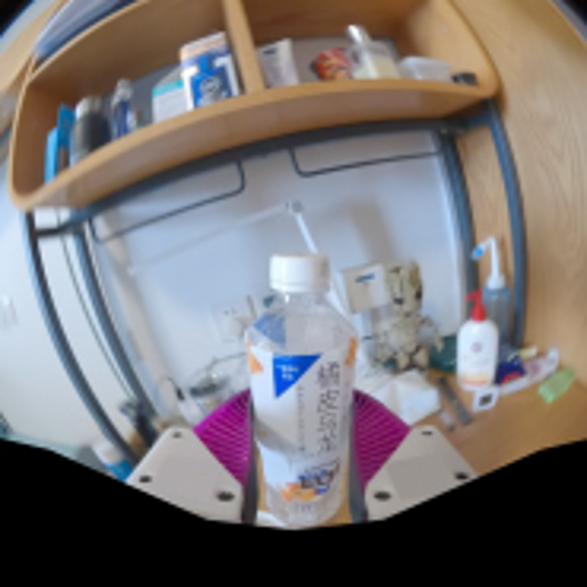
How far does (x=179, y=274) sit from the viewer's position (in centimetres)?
54.5

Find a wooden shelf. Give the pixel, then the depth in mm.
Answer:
[242, 131], 335 mm

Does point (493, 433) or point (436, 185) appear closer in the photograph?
point (493, 433)

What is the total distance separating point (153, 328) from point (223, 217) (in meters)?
0.294

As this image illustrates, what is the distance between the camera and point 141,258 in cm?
52.8

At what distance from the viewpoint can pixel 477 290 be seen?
58.7 cm

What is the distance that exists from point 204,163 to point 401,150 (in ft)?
1.406

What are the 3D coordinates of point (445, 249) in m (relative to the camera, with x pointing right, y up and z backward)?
(0.376, 0.105, -0.605)

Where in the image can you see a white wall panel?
[163, 274]

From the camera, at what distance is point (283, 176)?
0.522 m

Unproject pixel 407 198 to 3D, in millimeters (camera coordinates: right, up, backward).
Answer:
(259, 213, -564)

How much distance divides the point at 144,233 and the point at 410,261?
525 millimetres

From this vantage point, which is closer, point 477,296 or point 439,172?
point 477,296

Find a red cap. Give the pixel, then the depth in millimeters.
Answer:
(477, 312), 393 millimeters

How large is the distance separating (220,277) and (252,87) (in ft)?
1.222

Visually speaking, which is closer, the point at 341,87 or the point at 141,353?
the point at 341,87

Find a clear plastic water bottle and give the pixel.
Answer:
(299,385)

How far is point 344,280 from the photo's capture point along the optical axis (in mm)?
543

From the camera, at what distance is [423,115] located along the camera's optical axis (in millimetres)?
402

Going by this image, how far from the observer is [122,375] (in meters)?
0.570

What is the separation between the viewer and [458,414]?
15.12 inches
